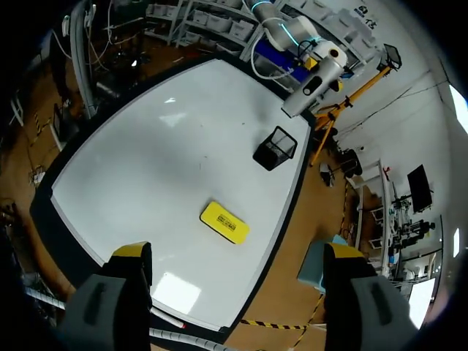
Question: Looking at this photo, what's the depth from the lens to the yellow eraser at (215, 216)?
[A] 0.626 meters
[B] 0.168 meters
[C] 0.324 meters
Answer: [C]

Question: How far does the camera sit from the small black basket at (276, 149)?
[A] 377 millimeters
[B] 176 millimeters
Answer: [A]

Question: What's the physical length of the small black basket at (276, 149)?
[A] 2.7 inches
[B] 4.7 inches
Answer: [B]

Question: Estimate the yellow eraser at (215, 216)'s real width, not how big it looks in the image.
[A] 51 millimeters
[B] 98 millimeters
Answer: [A]

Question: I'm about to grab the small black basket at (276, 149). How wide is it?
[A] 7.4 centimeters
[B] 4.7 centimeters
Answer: [A]

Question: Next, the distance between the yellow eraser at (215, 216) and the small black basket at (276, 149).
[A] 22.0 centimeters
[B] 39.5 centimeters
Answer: [A]

